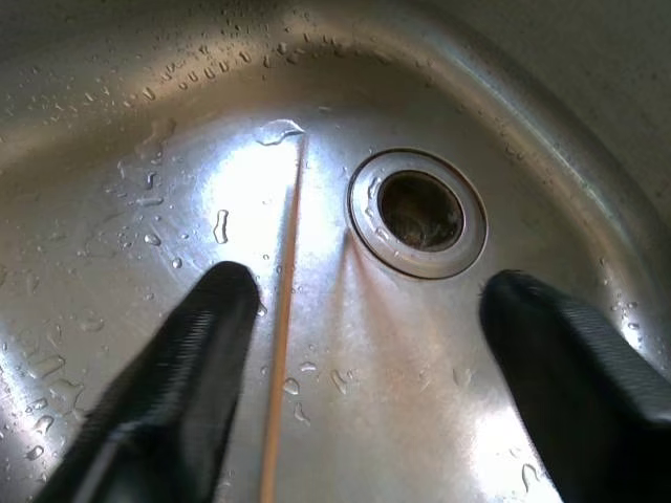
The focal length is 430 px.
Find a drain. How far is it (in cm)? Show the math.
Location: (419, 209)
Opposite edges: (365, 162), (468, 265)
Size in pixels = √((468 − 365)² + (265 − 162)²) = 146 px
Real size ≈ 10.0 cm
Distance = focal length × real size ÷ size in pixels = 430 × 10.0 ÷ 146 = 29.5 cm
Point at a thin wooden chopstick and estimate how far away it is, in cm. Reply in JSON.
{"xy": [283, 314], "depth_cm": 24.2}
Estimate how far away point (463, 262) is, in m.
0.29
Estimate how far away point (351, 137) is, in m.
0.30
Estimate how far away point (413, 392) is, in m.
0.24
